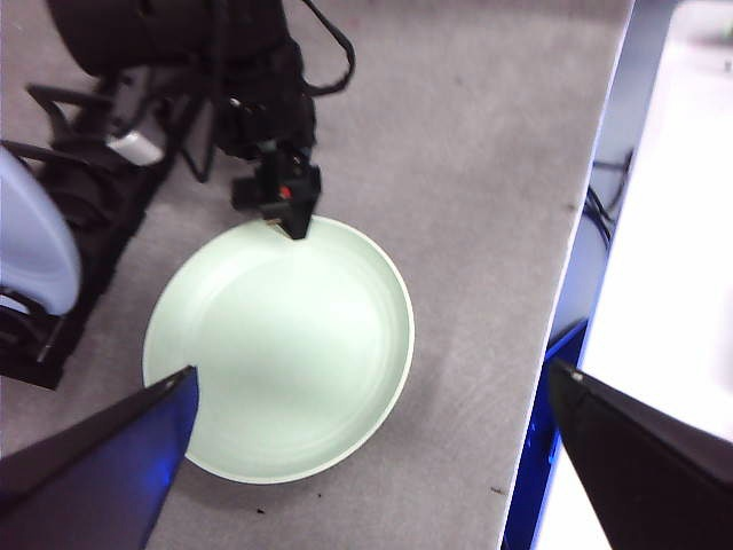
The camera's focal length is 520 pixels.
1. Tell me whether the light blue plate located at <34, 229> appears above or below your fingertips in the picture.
Above
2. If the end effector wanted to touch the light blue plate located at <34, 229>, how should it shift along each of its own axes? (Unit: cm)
Left 22.5 cm; down 2.1 cm; forward 22.0 cm
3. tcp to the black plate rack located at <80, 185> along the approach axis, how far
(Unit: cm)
33.1 cm
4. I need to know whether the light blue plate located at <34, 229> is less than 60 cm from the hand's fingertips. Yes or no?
Yes
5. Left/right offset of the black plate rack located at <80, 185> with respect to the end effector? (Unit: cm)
Left 25.2 cm
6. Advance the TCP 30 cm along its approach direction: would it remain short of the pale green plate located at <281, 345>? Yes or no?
No
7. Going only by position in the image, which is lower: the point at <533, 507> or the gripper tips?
The point at <533, 507>
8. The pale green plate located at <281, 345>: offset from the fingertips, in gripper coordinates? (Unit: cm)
Left 7.2 cm; down 11.7 cm; forward 23.8 cm
